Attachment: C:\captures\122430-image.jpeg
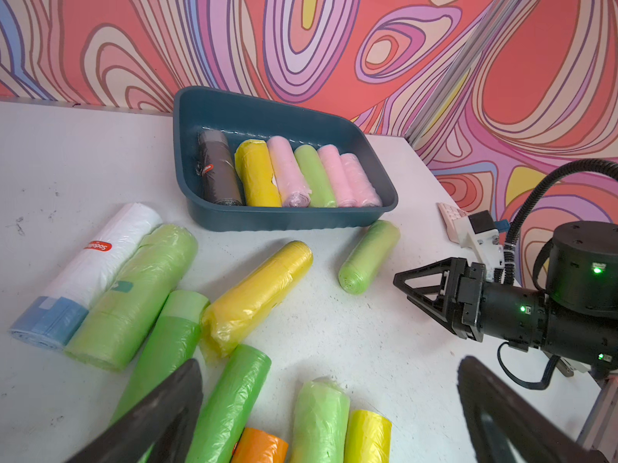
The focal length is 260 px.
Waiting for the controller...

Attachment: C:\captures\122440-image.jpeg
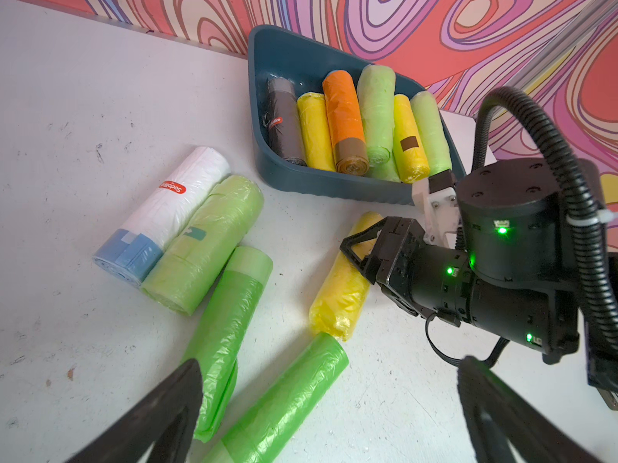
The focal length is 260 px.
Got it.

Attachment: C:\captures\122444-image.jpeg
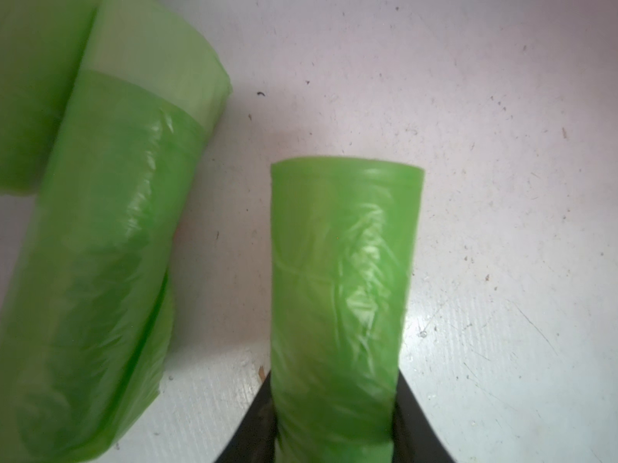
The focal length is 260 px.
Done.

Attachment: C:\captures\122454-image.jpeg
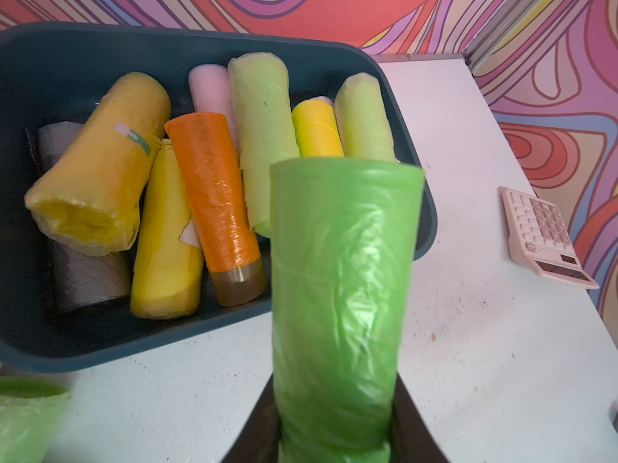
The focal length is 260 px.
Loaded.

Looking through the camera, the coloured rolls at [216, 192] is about 21.6 cm away.
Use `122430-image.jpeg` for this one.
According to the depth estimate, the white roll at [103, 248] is 27.5 cm from the camera.
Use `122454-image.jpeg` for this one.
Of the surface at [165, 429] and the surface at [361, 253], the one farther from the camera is the surface at [165, 429].
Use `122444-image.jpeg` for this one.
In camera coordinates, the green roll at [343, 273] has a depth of 6.0 cm.
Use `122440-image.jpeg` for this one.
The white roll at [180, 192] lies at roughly 26.2 cm from the camera.
